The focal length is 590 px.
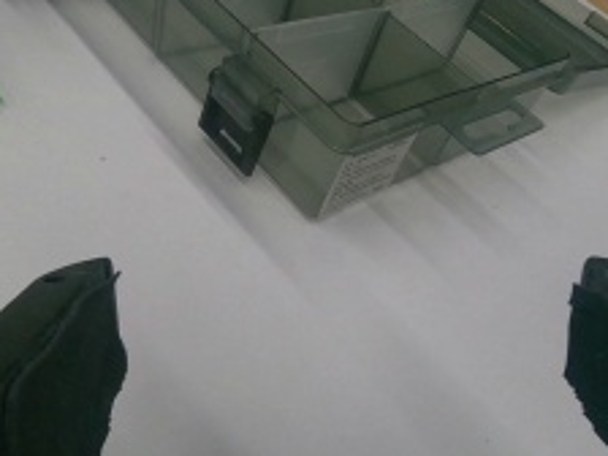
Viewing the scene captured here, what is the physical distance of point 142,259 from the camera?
16.7cm

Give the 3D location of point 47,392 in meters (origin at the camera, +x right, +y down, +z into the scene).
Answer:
(-0.031, 0.020, 0.070)

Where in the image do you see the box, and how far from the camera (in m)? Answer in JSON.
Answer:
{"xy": [356, 39], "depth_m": 0.220}

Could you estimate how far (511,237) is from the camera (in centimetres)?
22.1

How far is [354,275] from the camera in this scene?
0.186 metres

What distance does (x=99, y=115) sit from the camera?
0.663 ft

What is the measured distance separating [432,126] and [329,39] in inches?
2.00

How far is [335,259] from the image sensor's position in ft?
0.617

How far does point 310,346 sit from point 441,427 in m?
0.042

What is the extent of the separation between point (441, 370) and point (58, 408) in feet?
0.403

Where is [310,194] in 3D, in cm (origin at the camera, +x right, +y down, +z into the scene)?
(0.2, -1.1, 18.9)

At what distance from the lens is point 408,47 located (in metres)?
0.217

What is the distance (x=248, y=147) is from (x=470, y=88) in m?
0.075

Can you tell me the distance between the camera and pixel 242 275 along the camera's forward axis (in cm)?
17.4

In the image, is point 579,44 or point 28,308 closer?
point 28,308

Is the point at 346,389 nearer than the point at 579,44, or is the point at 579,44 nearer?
the point at 346,389

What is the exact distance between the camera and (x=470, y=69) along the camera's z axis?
273 millimetres
